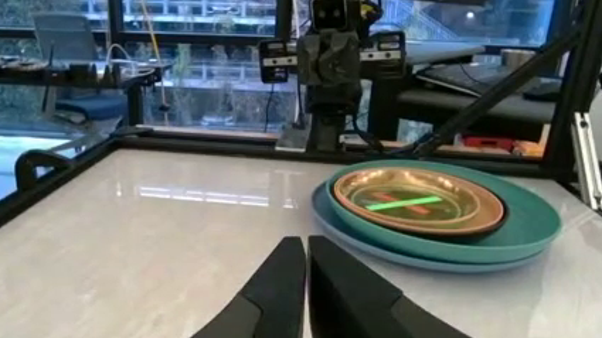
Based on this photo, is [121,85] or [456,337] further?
[121,85]

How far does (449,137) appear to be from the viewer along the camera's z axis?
2.566 feet

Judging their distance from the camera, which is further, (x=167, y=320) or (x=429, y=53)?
(x=429, y=53)

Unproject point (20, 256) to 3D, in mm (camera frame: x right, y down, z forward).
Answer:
(-275, 86, 423)

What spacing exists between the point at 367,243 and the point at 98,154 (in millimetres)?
466

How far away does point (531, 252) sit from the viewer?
1.474 feet

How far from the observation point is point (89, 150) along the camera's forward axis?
70.0cm

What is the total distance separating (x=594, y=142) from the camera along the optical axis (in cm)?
71.1

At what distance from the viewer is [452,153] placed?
81.6 centimetres

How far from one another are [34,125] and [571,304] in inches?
142.21

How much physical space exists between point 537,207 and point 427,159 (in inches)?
10.57

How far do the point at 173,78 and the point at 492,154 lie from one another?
285.5 cm

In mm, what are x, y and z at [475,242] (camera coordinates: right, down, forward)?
(174, 75, 480)

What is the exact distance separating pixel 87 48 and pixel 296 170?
2750mm

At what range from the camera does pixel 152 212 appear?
537mm

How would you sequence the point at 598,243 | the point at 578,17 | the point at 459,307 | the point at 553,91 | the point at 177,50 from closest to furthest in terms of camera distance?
the point at 459,307 → the point at 598,243 → the point at 578,17 → the point at 553,91 → the point at 177,50

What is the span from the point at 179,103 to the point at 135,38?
0.554m

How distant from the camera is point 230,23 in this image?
3182 mm

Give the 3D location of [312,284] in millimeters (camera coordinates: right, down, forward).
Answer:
(2, 23, 89)

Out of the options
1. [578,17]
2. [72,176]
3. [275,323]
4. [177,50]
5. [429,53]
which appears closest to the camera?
[275,323]

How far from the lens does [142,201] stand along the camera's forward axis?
565 millimetres

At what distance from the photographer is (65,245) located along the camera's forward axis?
0.450m

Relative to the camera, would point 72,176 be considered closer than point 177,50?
Yes
